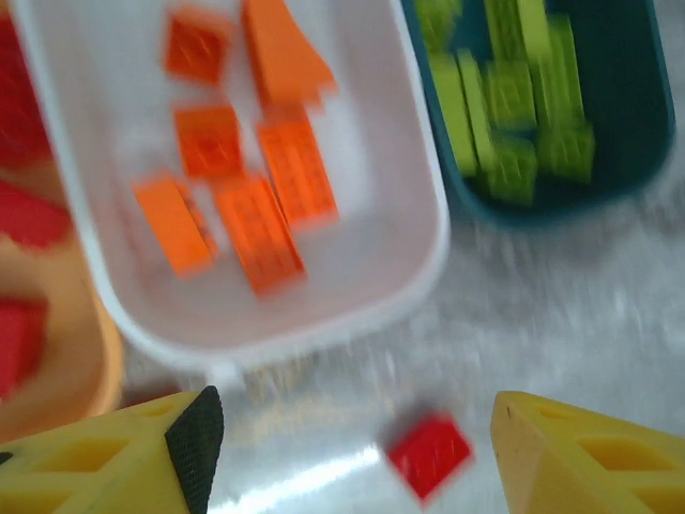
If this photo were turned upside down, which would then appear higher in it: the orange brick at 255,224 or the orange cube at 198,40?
the orange brick

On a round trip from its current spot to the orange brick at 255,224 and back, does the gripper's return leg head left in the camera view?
no

